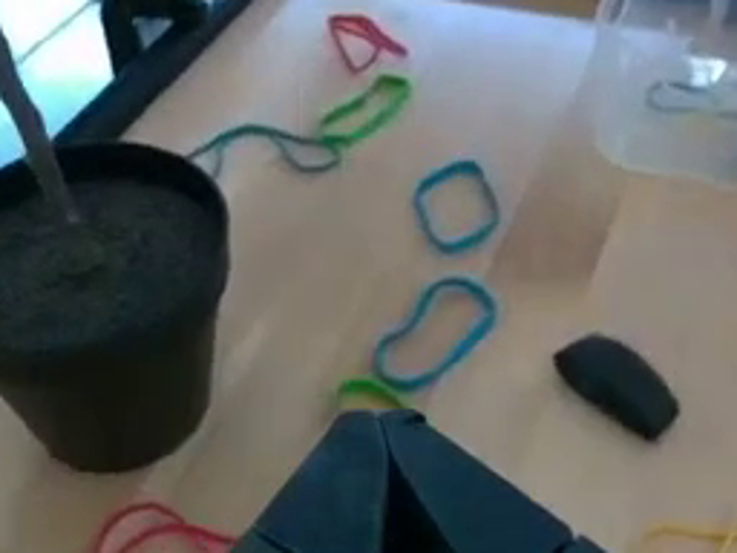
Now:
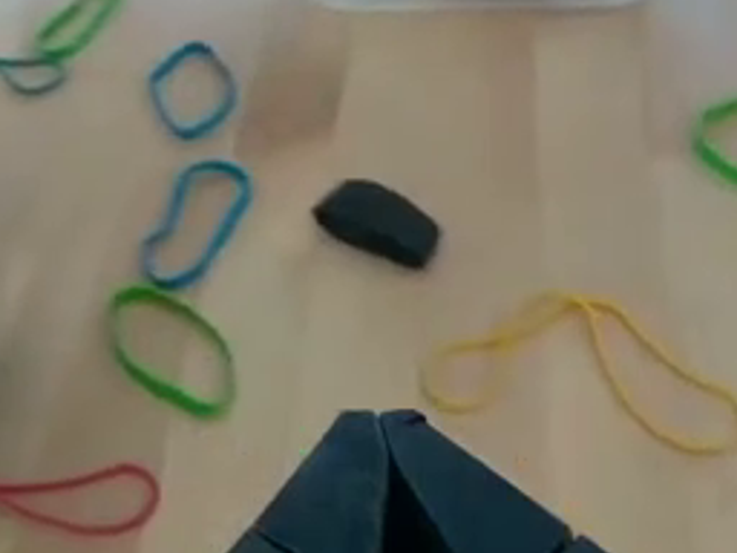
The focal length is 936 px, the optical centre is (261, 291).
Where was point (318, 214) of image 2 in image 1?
[558, 359]
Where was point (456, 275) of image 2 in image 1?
[687, 457]
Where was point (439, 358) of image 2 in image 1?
[652, 535]
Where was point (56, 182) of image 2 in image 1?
[309, 259]
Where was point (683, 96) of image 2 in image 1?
out of view
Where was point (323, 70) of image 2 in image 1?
[590, 219]
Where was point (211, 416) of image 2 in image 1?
hidden
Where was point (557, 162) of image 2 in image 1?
out of view
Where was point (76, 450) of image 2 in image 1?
hidden
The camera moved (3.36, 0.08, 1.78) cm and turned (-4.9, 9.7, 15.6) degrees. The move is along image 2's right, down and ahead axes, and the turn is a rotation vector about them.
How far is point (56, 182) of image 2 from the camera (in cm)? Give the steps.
In image 1: (309, 259)
Lens distortion: small
With the camera's turn undone = (309, 259) rotated by (4.9, -9.7, -15.6) degrees = (130, 189)
Shift in x = 130 - 56 = 74 px
Pixels from centre = 130 - 261 = -131 px
Depth = (focal length × move right - pixels from centre × move ahead) / shift = (936 × 3.36 - (-131) × 1.78) / 74 = (3144.96 - (-233.18)) / 74 = 3378.14 / 74 = 45.7 cm
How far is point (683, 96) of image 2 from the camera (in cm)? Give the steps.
In image 1: out of view, so can't triangulate
Depth ≈ 42.3 cm
